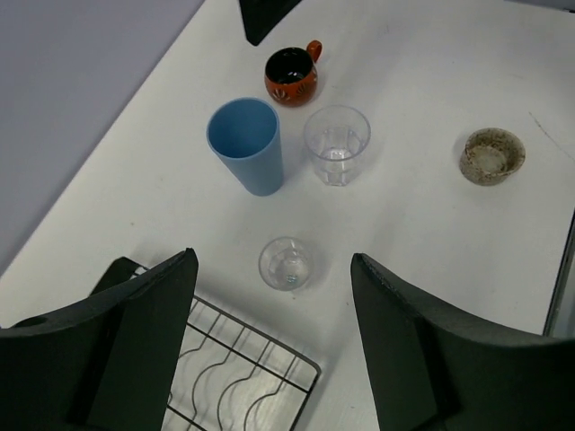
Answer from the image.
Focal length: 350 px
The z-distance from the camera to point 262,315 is 45.4 centimetres.
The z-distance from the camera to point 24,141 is 49.2 centimetres.
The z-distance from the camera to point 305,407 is 40.9 centimetres.
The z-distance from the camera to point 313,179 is 51.7 centimetres.
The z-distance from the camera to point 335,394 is 41.0 centimetres.
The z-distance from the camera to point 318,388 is 41.5 centimetres.
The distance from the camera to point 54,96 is 50.3 centimetres.
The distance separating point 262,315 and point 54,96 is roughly 43.2 centimetres.
